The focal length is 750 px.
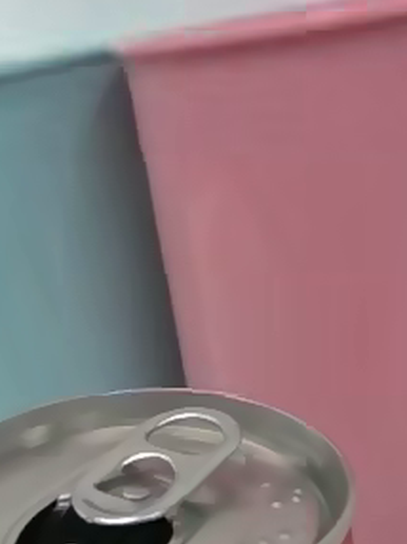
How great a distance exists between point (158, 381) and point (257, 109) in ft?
0.508

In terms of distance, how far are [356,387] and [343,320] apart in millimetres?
20

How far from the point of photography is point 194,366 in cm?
24.8

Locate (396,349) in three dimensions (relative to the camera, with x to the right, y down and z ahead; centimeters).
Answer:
(5.1, 2.1, 20.0)

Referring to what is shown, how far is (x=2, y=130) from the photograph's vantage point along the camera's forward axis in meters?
0.260

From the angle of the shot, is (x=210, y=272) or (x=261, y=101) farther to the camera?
(x=210, y=272)

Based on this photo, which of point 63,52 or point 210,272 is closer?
point 210,272

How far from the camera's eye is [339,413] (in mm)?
211

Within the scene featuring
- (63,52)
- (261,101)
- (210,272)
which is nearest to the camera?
(261,101)

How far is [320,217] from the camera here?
193 millimetres

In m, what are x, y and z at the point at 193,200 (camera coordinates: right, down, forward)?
(-0.003, -0.019, 0.214)

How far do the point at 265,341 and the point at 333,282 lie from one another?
2.8 centimetres

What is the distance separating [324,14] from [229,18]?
0.656 feet

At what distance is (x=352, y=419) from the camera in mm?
211

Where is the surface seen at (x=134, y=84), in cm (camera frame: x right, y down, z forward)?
(-2.0, -5.2, 22.4)

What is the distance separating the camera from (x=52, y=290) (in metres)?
0.281

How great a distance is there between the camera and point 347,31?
0.173 metres

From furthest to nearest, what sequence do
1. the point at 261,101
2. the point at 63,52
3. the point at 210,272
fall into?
the point at 63,52 > the point at 210,272 > the point at 261,101

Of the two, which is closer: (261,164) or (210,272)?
(261,164)

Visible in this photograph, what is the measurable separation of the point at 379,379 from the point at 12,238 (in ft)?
0.461

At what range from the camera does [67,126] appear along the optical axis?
0.269 m

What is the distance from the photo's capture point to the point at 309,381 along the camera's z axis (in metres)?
0.211

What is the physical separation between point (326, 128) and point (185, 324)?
8.6 centimetres
